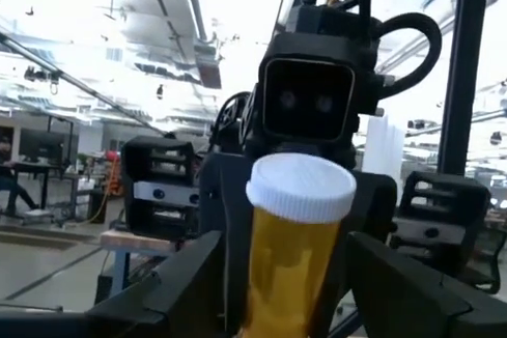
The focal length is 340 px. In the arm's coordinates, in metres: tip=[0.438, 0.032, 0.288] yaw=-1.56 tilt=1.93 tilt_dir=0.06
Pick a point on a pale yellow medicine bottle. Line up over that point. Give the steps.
Pale yellow medicine bottle: at (301, 187)
Going straight down, the gripper lands at: (285, 300)
Gap right in the image ≈ -0.001 m
Gap up in the image ≈ -0.014 m, after correcting for the viewing angle (in raw pixels, the point is above the landing spot)
Image right, in the arm's axes = (cos(yaw), sin(yaw)) = (cos(-1.56), sin(-1.56)) = (0.011, -1.000)
Image up, in the arm's axes = (-sin(yaw), cos(yaw)) = (1.000, 0.011)
Move = gap right × image right + gap up × image up = -0.001 × (0.011, -1.000) + (-0.014) × (1.000, 0.011) = (-0.014, 0.001) m
Target = tip + move = (0.438, 0.032) + (-0.014, 0.001) = (0.424, 0.033) m
Length of the move = √((-0.014)² + 0.001²) = 0.014 m
Lined up before the move (within 0.02 m)? 0.014 < 0.02, so yes
